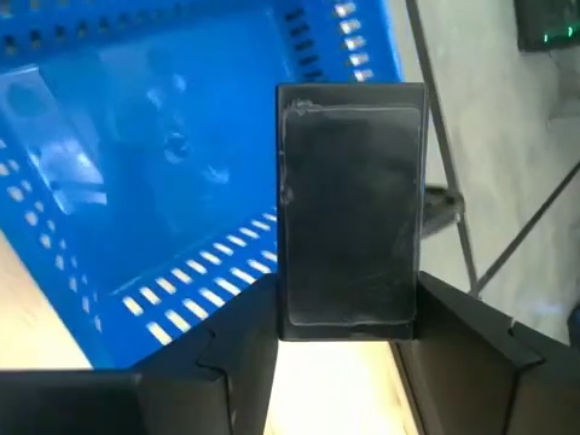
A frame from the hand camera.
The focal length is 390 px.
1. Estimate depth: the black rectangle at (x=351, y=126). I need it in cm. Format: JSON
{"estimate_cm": 8.9}
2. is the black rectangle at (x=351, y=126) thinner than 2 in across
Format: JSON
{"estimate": true}
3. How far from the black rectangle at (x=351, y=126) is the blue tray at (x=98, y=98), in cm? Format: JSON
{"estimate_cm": 11.1}
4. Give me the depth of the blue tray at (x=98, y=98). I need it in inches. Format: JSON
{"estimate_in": 5.8}
